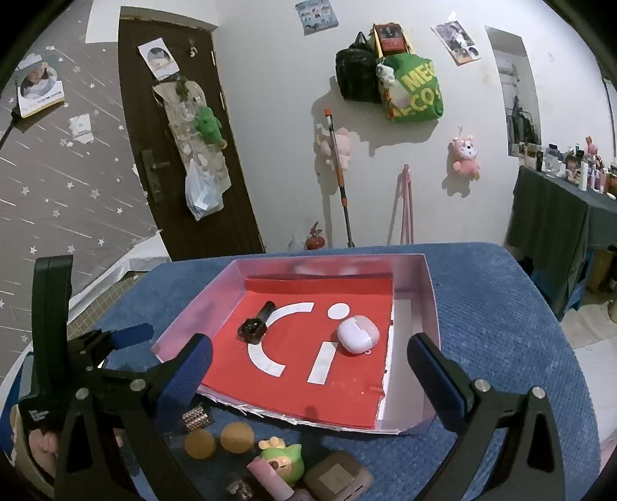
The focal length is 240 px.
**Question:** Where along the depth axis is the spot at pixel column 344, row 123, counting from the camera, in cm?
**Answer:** Roughly 116.4 centimetres.

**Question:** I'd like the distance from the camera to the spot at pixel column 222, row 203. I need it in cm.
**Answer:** Roughly 117.7 centimetres.

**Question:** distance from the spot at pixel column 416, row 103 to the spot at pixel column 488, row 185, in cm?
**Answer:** Roughly 67.6 centimetres.

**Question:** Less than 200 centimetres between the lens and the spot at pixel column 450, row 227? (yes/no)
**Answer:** Yes.

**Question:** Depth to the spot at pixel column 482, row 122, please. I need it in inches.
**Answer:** Roughly 34.7 inches.

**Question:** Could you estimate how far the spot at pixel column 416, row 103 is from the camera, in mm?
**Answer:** Roughly 866 millimetres.

